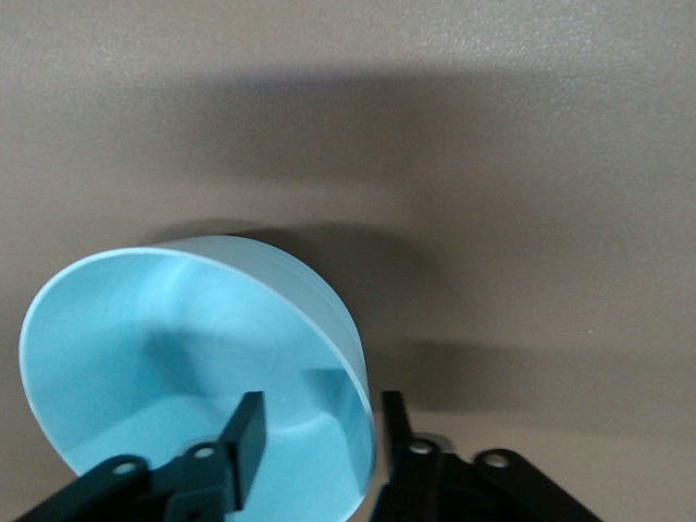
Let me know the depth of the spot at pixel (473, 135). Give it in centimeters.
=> 13.1 cm.
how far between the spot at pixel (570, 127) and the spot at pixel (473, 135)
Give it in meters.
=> 0.028 m.
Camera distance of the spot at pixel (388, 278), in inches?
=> 6.2 in.
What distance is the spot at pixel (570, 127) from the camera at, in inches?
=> 4.9 in.
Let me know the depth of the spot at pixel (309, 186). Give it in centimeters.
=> 14.7 cm.
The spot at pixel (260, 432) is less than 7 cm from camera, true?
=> Nope.
